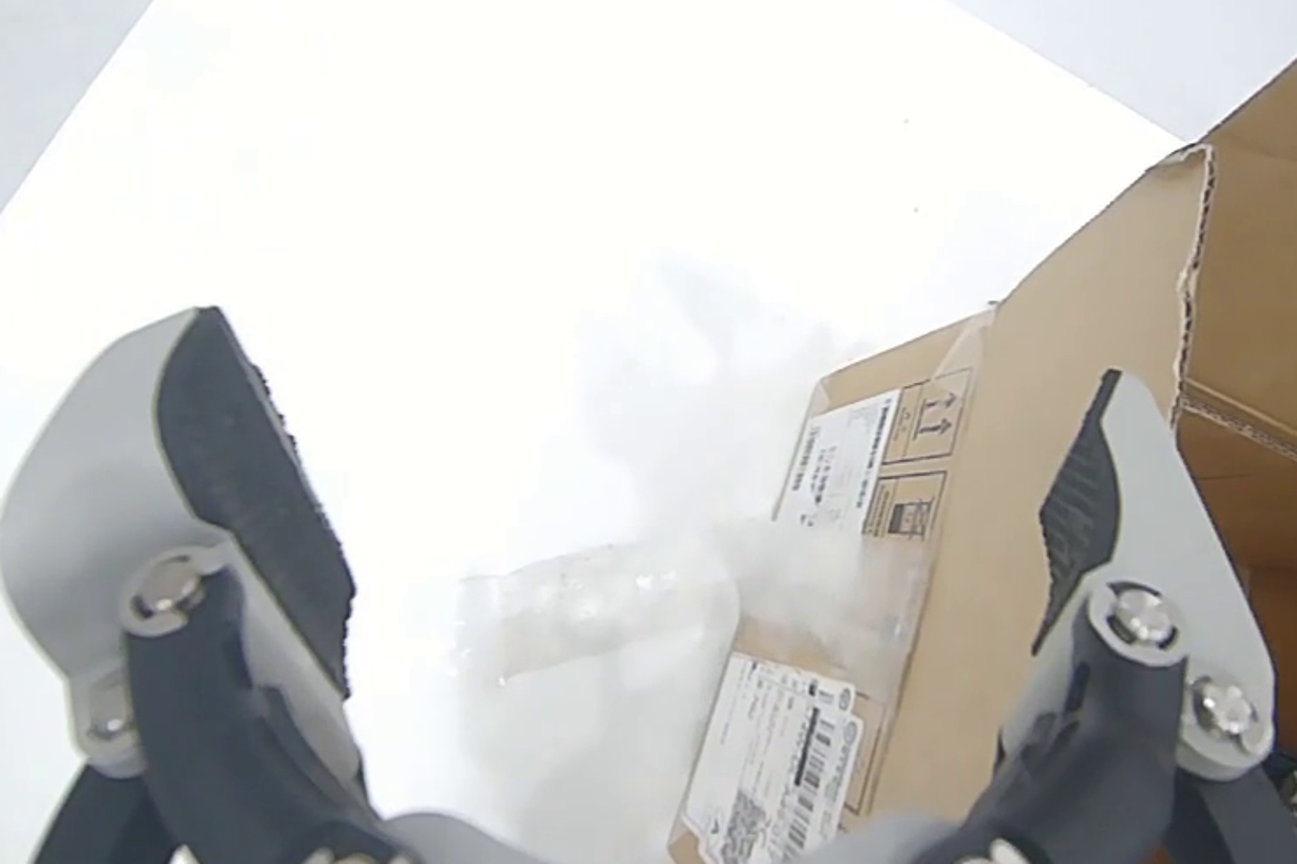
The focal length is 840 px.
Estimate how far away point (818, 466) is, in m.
0.390
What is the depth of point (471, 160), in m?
0.417
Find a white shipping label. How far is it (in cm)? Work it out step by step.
Pixel: (841, 448)
Opposite edges: (816, 528), (851, 405)
Apparent size = √((851 - 816)² + (528 - 405)²) = 128 px
Actual size ≈ 5.9 cm
Distance from the camera = focal length × actual size / apparent size = 840 × 5.9 / 128 = 38.7 cm
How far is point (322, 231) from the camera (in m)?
0.392
